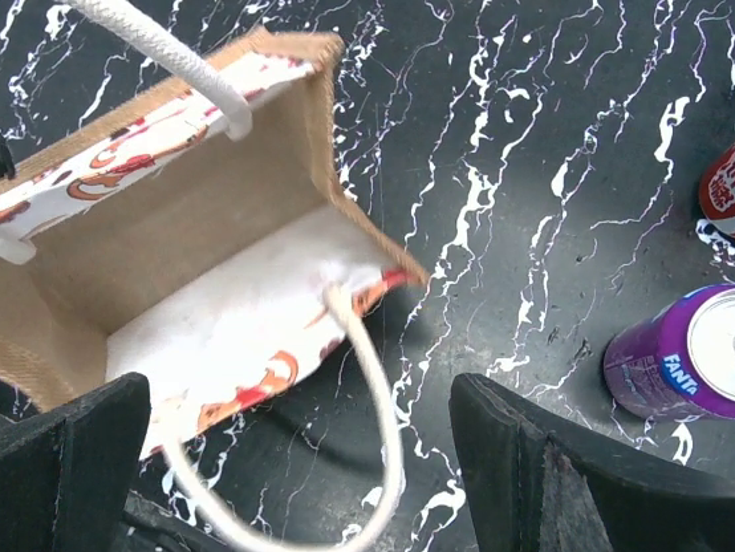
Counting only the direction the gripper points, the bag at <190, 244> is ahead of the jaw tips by 151 mm.
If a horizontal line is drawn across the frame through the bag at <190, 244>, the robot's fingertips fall below it.
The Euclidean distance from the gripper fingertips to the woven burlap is 194 mm.
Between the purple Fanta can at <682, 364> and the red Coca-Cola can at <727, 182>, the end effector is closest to the purple Fanta can.
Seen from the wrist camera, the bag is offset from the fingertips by 71 mm left.
